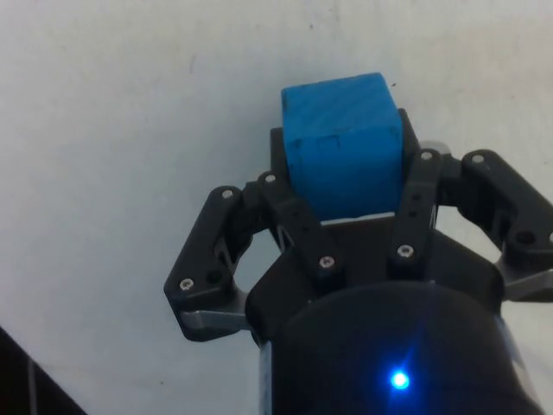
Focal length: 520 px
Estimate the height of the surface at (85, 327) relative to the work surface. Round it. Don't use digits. Zero centimetres
